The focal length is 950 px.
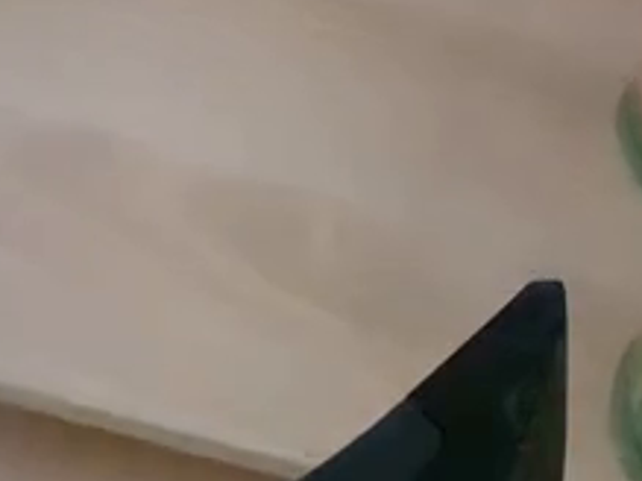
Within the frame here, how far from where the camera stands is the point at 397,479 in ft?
0.211

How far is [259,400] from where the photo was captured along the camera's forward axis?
25.4cm

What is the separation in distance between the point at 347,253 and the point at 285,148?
0.128 feet

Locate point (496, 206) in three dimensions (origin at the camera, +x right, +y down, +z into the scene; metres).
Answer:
(0.055, -0.010, 0.293)

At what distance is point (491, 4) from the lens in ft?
1.095

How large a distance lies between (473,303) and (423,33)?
103 millimetres

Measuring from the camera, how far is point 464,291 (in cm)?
27.7

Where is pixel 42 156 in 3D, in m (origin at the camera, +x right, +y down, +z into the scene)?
(-0.074, -0.024, 0.286)

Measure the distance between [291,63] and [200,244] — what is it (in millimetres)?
71

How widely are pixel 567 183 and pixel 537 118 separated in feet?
0.087

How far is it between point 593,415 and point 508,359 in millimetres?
189

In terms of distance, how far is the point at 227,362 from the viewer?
25.9 cm

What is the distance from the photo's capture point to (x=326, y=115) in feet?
0.990

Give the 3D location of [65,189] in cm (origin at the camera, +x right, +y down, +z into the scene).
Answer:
(-6.7, -1.5, 28.1)

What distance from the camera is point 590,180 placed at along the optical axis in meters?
0.302

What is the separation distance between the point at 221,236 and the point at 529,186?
9.5 centimetres

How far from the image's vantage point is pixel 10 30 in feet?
1.011

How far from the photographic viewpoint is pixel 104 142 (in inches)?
11.41
